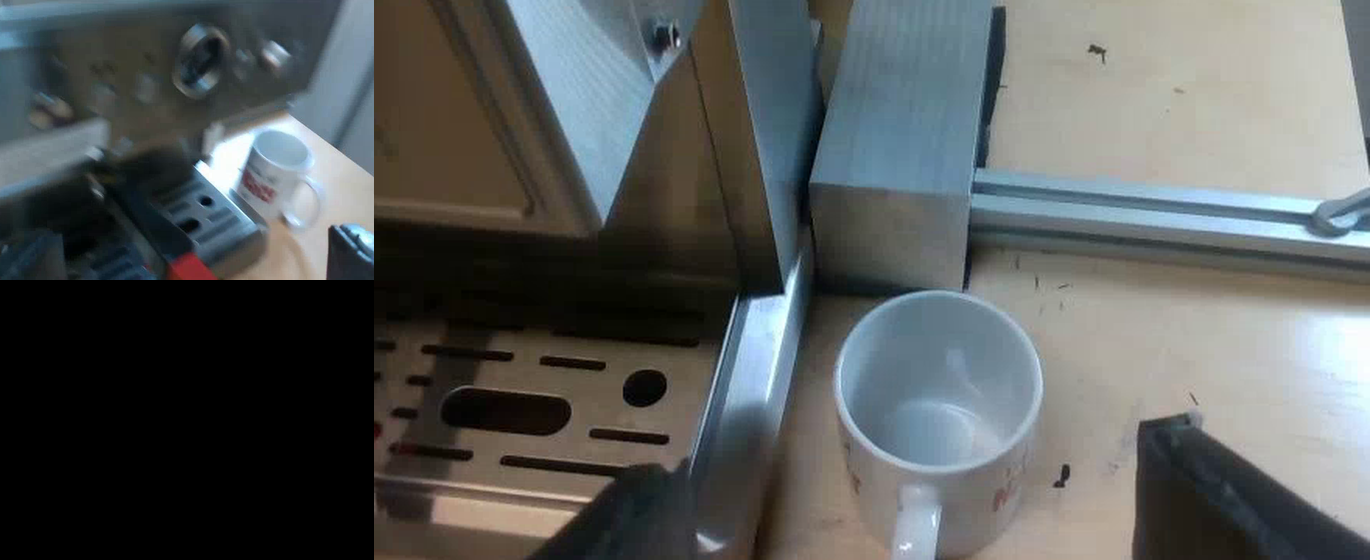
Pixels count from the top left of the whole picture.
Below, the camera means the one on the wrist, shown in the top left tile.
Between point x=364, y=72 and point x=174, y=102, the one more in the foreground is point x=174, y=102.
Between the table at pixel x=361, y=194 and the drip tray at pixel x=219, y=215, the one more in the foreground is the drip tray.
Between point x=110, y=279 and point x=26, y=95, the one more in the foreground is point x=26, y=95.
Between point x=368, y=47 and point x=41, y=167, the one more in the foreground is point x=41, y=167.
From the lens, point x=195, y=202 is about 0.496 m away.
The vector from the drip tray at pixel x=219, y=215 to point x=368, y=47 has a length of 1.115 m.
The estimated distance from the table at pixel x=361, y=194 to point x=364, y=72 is 0.867 m.
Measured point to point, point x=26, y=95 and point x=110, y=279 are 0.249 m apart.
